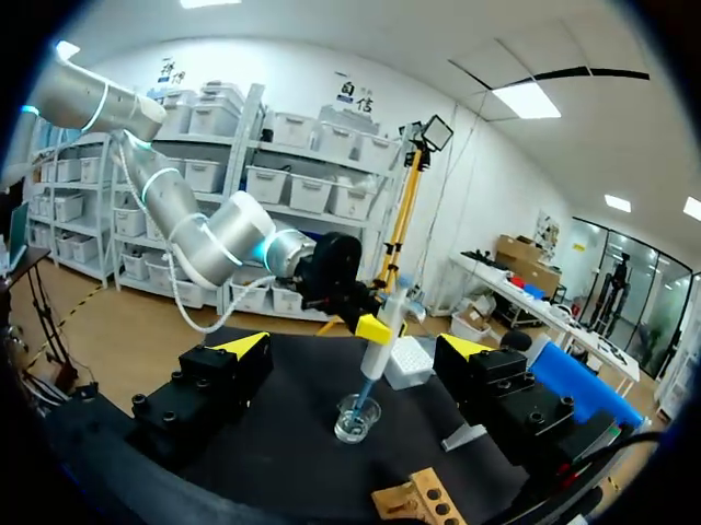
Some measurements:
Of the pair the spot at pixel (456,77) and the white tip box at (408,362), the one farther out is the spot at pixel (456,77).
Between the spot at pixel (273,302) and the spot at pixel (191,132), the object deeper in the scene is the spot at pixel (273,302).
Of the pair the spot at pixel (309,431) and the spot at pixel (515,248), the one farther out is the spot at pixel (515,248).
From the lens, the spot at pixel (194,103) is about 110.5 cm away.
